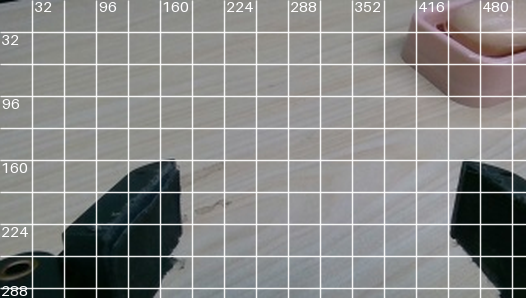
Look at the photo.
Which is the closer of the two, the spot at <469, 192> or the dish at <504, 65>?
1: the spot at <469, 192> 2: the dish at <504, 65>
1
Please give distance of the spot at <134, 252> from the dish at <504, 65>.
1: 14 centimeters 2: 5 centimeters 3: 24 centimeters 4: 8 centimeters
3
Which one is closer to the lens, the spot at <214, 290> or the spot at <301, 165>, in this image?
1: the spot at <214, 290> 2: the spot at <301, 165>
1
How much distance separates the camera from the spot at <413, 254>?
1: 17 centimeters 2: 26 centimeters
1
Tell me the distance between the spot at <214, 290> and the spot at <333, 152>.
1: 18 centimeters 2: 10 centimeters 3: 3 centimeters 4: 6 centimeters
2
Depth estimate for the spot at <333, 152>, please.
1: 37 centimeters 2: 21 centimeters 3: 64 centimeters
2
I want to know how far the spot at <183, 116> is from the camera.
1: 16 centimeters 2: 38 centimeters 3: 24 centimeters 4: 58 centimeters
3
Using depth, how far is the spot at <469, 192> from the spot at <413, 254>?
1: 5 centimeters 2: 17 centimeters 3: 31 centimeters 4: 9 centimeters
4
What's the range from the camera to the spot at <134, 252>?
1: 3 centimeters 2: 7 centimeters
2
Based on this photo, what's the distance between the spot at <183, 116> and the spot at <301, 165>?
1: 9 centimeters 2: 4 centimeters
1
